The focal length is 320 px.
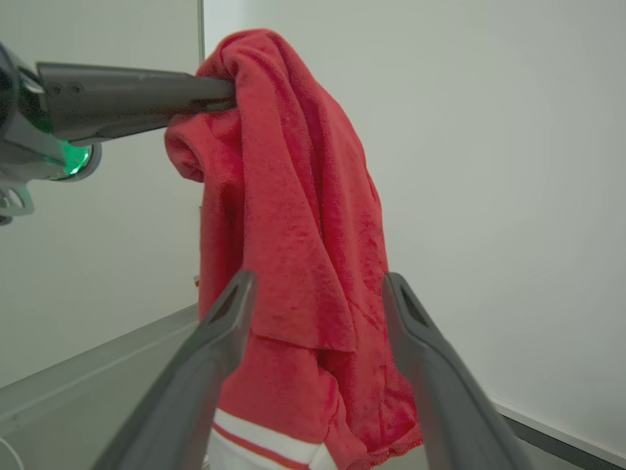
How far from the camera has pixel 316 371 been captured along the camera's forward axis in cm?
13.1

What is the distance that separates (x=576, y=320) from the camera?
56.0cm

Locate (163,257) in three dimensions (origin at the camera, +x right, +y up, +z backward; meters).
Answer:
(-0.386, -0.059, -0.829)

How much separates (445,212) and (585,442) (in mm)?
552

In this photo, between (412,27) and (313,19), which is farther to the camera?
(313,19)

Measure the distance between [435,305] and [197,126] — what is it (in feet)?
2.323

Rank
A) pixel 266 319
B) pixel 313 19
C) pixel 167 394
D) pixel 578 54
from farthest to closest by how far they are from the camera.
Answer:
pixel 313 19, pixel 578 54, pixel 266 319, pixel 167 394

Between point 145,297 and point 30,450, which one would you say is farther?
point 145,297

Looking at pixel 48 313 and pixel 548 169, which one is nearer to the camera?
pixel 548 169

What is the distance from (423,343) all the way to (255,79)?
125 millimetres

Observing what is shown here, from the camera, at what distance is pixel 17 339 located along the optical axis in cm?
60.5

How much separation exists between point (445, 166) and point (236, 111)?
0.592 meters

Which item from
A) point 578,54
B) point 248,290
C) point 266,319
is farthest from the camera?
point 578,54

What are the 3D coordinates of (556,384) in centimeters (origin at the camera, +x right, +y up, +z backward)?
(49.4, -30.2, -60.1)

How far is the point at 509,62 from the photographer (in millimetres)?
549

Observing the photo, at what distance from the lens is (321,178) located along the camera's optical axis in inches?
5.74

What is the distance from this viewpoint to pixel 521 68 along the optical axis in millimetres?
540

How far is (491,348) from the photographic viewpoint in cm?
67.1

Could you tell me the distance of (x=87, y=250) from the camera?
2.252 ft

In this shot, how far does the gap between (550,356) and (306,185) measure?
712mm

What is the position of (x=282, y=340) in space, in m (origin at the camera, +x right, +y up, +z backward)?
(-0.013, -0.044, -0.130)

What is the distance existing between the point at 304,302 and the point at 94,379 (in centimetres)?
86.2

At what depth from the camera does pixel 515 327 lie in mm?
630
